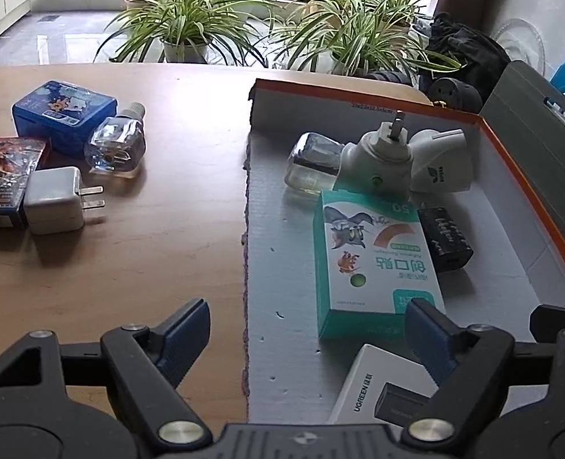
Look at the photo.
- depth from camera for the point at (89, 306)
- I'd estimate 229 mm.
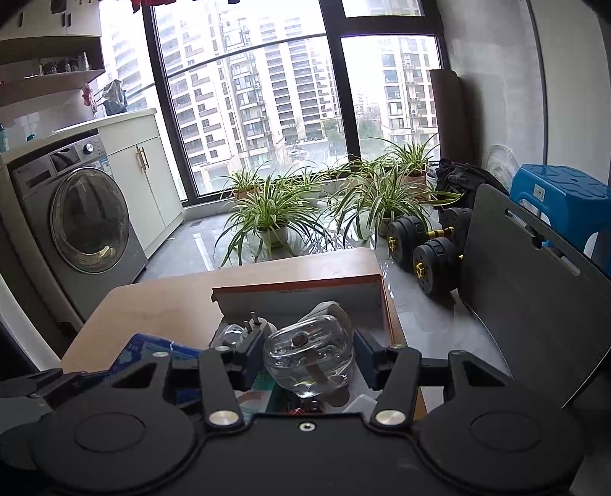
- depth from camera for the point at (171, 50)
- I'd estimate 1360 mm.
